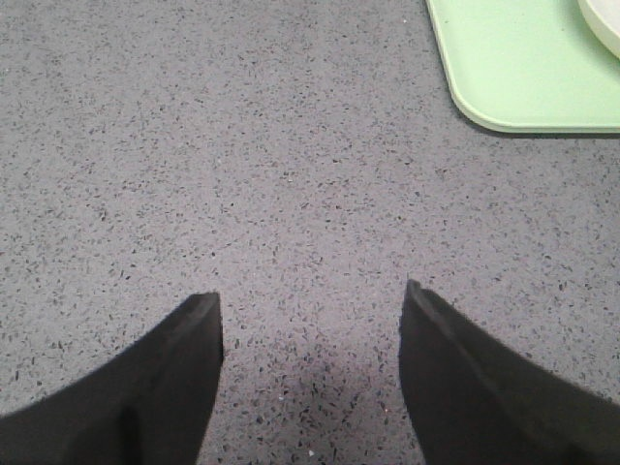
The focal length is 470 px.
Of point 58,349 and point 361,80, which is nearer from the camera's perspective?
point 58,349

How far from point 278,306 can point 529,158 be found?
183mm

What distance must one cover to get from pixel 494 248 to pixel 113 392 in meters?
0.231

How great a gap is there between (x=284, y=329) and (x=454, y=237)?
0.107 metres

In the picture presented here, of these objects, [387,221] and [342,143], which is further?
[342,143]

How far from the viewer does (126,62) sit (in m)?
0.327

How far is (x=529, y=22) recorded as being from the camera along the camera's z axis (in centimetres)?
37.0

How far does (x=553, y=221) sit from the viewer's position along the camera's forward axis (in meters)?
0.273

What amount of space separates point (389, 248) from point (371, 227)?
1.6cm

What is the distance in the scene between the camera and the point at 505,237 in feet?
0.872

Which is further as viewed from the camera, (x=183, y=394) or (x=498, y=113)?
(x=498, y=113)

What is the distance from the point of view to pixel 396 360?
223mm

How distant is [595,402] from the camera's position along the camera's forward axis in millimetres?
69

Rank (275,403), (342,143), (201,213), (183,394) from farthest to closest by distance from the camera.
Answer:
(342,143)
(201,213)
(275,403)
(183,394)

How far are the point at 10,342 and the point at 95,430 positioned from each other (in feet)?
0.646

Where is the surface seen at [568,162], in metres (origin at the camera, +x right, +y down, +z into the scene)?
(0.160, -0.030, 0.297)

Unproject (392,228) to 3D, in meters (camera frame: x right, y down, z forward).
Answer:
(0.046, 0.010, 0.265)

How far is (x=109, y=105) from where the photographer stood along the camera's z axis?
304 millimetres

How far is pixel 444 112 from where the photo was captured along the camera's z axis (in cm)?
31.5

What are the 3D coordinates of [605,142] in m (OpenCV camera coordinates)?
(0.190, -0.044, 0.308)

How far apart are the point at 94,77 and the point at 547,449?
1.089 feet

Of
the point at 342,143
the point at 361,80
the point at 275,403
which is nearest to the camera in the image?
the point at 275,403

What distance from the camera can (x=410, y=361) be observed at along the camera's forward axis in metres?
0.110
